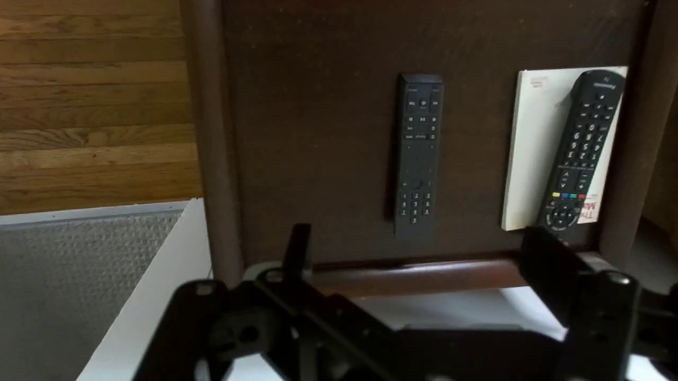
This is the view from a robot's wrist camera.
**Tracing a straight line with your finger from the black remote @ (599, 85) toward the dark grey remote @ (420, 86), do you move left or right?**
left

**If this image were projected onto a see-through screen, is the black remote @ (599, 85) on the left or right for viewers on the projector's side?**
right

